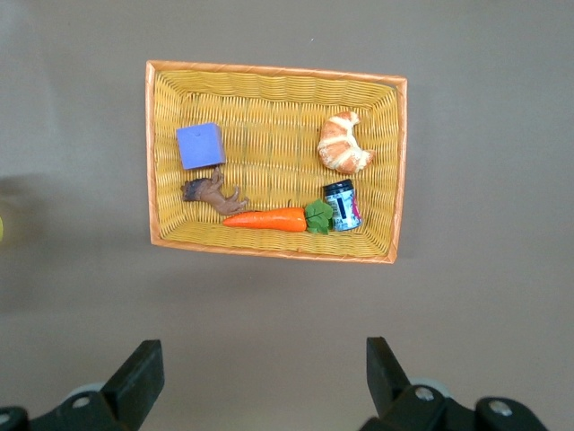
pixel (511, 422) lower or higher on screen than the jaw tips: Lower.
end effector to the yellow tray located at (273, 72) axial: 37.0 centimeters.
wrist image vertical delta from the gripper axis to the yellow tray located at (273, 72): 22.9 centimeters up.
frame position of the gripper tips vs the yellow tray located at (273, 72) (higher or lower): Lower.
